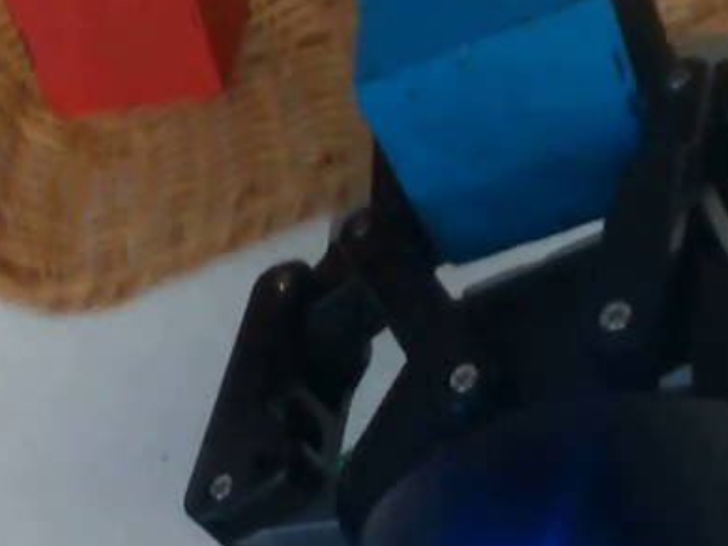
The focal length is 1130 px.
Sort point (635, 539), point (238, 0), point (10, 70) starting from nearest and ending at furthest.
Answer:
point (635, 539), point (238, 0), point (10, 70)

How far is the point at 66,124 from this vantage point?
377mm

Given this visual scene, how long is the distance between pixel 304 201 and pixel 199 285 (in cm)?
11.6

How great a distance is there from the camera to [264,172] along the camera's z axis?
0.34m

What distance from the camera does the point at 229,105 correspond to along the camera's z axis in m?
0.35

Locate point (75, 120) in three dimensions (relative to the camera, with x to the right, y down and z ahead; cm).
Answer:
(-9.5, -5.1, 37.7)

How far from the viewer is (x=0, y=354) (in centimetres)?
46.2

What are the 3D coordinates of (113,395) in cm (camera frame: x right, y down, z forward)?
(-10.3, 5.0, 47.0)

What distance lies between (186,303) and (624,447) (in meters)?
0.33

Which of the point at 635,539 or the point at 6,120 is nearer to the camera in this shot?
the point at 635,539

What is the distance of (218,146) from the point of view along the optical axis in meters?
0.35

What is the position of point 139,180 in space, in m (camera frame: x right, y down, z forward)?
(-0.072, -0.030, 0.366)

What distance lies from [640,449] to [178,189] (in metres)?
0.26

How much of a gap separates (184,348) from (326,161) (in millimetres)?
153

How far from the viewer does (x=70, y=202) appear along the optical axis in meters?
0.37

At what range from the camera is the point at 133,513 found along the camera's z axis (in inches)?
20.27

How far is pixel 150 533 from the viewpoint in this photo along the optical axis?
0.52 metres

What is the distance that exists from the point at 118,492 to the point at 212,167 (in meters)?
0.21

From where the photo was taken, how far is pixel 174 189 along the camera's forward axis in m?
0.35

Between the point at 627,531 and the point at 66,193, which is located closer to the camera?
the point at 627,531

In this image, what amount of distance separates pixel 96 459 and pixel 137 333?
0.256ft

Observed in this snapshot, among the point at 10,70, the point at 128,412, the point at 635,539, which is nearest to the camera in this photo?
the point at 635,539

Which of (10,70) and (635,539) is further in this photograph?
(10,70)
